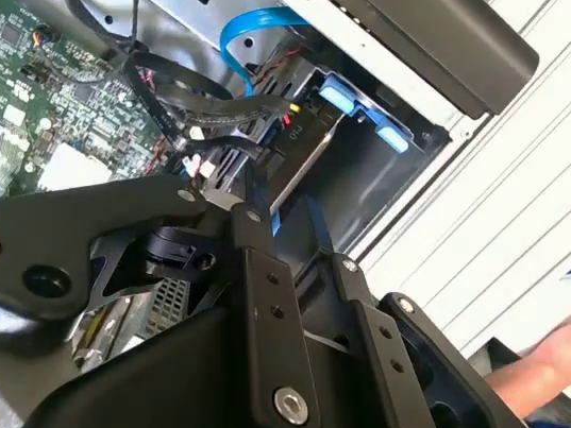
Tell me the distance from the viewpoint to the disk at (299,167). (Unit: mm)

Approximately 209 millimeters.

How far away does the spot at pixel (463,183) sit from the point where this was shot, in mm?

Approximately 378 millimeters.

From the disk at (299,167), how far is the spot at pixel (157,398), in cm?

Approximately 15.7 centimeters.

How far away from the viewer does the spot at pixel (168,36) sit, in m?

Approximately 0.309 meters.

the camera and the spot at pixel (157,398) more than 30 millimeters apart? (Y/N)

Y.

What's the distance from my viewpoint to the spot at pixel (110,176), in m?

Approximately 0.336 meters.

